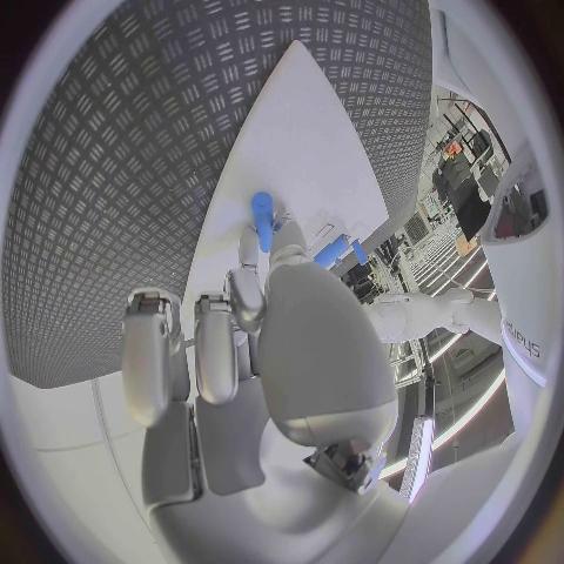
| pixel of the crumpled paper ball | Not found. |
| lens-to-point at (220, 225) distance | 11.3 centimetres. |
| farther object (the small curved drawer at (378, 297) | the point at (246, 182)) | Not visible. |
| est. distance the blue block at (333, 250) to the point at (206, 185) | 16.5 centimetres. |
